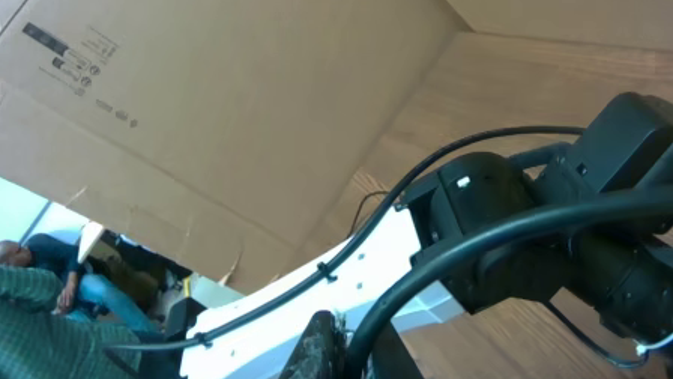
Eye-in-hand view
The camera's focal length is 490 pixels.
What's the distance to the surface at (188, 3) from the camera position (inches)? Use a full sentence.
The range from the camera to the surface at (188, 3) is 34.1 inches.
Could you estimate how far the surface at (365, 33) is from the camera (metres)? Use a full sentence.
The surface at (365, 33) has a depth from the camera of 0.998 metres.
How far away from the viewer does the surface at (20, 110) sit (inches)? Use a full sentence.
Along the camera's viewing axis, the surface at (20, 110) is 32.7 inches out.
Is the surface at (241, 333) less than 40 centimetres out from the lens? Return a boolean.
True
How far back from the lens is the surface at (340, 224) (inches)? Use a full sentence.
The range from the camera to the surface at (340, 224) is 40.5 inches.
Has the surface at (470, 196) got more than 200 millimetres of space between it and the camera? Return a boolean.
True
